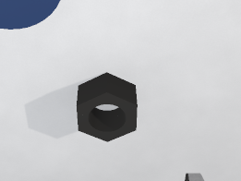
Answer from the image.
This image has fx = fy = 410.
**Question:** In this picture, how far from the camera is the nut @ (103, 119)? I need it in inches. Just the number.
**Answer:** 11.1

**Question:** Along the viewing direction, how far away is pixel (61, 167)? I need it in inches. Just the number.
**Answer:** 12.9

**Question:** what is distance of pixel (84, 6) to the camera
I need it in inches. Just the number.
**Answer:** 9.2

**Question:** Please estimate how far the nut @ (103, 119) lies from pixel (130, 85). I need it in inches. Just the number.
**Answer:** 1.2

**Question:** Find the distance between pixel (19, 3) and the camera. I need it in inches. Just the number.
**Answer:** 6.8

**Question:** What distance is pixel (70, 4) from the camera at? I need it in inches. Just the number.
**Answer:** 9.2

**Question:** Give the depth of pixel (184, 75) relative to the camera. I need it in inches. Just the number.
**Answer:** 10.6

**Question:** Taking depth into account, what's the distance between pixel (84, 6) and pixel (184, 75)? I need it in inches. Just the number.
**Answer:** 3.2

